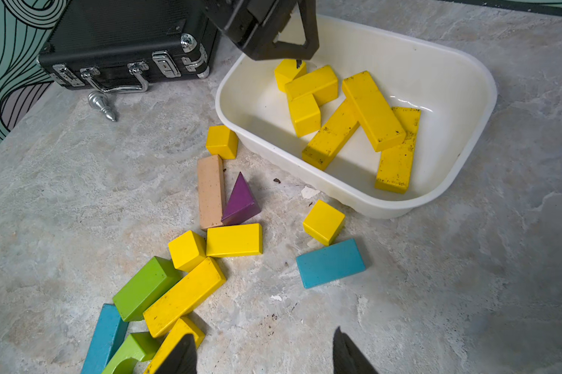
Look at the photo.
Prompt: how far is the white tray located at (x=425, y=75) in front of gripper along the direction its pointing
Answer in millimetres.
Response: 226

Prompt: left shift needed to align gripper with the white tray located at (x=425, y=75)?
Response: no

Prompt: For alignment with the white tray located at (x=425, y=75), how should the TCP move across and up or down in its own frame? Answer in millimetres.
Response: 169 right, 83 up

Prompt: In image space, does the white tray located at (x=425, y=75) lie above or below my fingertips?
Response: above

